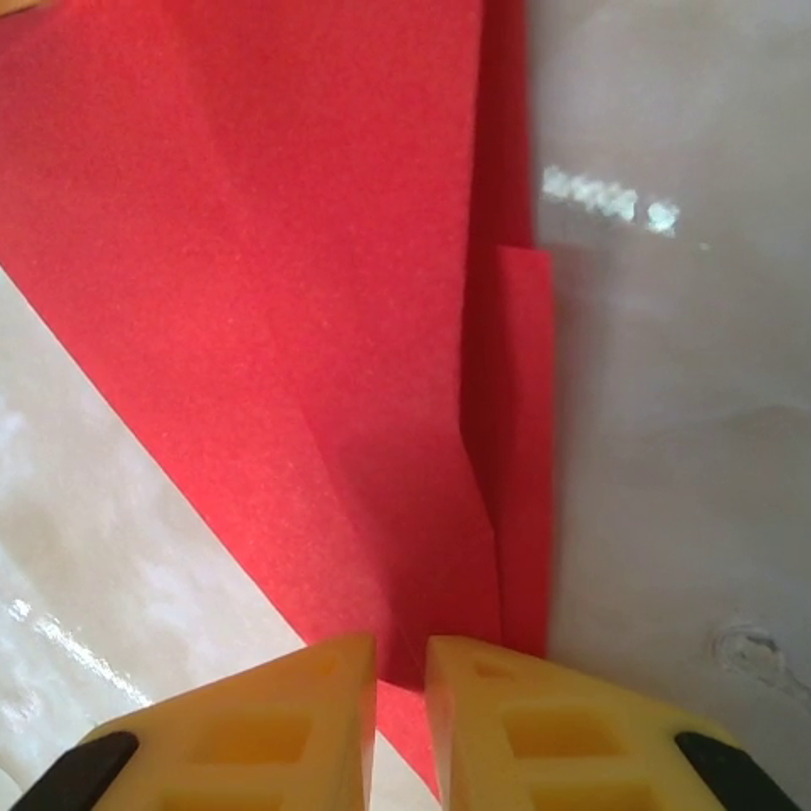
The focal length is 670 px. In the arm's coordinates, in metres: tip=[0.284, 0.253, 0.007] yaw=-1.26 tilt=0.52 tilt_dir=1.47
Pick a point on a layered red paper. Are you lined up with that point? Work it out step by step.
Layered red paper: at (239, 201)
Where the gripper would land: (411, 662)
Error right in the image ≈ -0.023 m
Error up in the image ≈ 0.063 m
Image right, in the arm's axes = (cos(yaw), sin(yaw)) = (cos(-1.26), sin(-1.26)) = (0.306, -0.952)
Image up, in the arm's axes = (-sin(yaw), cos(yaw)) = (0.952, 0.306)
Move = error right × image right + error up × image up = -0.023 × (0.306, -0.952) + 0.063 × (0.952, 0.306) = (0.053, 0.041) m
New position = tip + move = (0.284, 0.253) + (0.053, 0.041) = (0.337, 0.294) m
Distance to move = √(0.053² + 0.041²) = 0.067 m
Lined up (within 0.02 m)? 0.067 ≥ 0.02, so no
